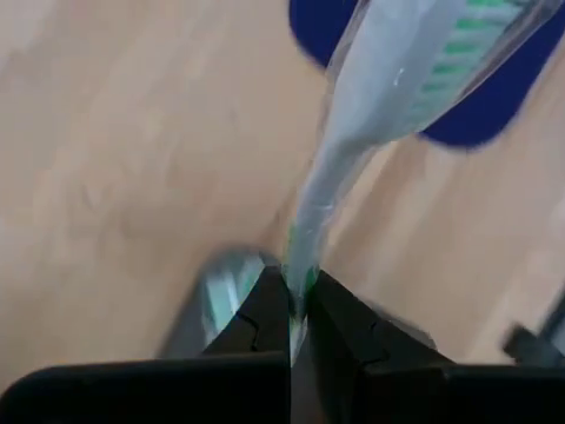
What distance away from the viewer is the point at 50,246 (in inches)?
9.41

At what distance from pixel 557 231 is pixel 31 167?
396 millimetres

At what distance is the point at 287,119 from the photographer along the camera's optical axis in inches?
10.52

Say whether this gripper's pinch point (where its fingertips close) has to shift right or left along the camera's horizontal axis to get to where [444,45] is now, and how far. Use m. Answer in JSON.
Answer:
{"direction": "right", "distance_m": 0.022}

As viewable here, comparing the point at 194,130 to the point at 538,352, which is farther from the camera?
the point at 538,352

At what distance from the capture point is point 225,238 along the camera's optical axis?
0.263 m

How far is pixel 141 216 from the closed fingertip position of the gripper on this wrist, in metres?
0.173

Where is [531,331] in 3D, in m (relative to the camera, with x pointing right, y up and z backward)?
(0.203, -0.098, -0.319)

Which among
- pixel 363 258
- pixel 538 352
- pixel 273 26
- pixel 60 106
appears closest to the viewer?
pixel 60 106

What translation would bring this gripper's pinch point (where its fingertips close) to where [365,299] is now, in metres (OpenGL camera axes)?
(0.057, -0.045, -0.178)

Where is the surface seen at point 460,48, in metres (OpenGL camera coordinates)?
(0.030, 0.027, -0.065)

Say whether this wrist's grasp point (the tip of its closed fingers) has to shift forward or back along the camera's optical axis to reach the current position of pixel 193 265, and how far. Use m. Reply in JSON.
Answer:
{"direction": "forward", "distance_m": 0.150}

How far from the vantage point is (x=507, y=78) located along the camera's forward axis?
0.978 feet

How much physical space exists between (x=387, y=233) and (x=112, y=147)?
0.667 feet

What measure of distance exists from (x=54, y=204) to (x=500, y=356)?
1.165 feet

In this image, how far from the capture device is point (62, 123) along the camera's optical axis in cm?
23.6

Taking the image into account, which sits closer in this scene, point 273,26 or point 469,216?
point 273,26

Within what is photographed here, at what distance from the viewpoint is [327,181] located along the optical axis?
0.265 ft

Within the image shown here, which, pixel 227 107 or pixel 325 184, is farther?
pixel 227 107

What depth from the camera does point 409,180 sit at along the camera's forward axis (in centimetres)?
28.9

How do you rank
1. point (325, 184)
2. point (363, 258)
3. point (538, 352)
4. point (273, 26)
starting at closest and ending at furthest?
point (325, 184)
point (273, 26)
point (363, 258)
point (538, 352)

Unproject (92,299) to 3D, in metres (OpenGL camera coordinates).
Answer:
(-0.127, -0.059, -0.247)

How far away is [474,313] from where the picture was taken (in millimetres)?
308

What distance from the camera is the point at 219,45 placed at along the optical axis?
25.4 cm

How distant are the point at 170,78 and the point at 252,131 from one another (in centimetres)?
6.4

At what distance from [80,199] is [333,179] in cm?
21.5

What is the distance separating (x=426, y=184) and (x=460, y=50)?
24.0 centimetres
